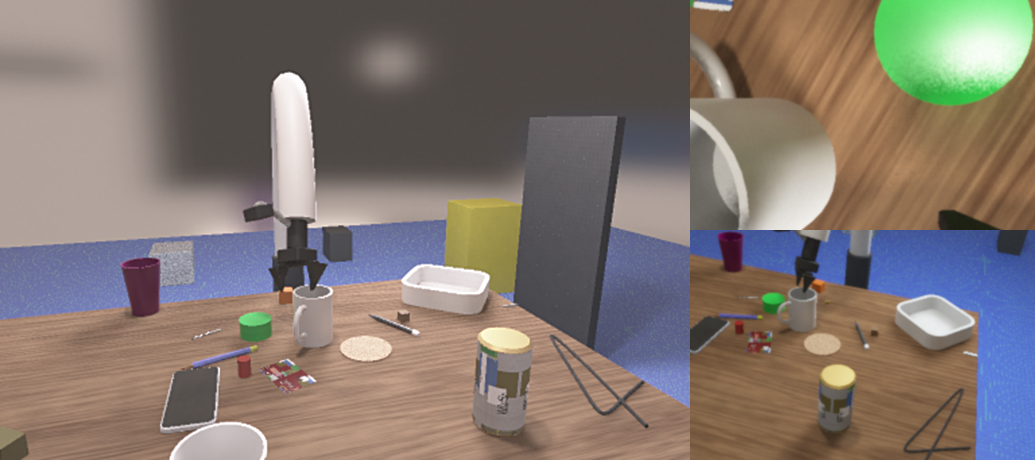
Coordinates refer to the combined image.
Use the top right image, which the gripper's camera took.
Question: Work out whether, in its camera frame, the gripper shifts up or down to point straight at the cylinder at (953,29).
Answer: Going by the hand-eye camera, the hand must shift toward the cylinder at (953,29) up.

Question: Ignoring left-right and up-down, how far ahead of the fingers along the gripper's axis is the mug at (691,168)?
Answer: To be level with the mug at (691,168), the gripper must still advance 73 millimeters.

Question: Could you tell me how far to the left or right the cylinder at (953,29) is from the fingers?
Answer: The horizontal offset in the image from the tool tip to the cylinder at (953,29) is 54 millimeters right.

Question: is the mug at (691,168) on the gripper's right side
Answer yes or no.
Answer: no

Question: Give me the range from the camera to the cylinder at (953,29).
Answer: The camera sees the cylinder at (953,29) at a depth of 173 millimeters.

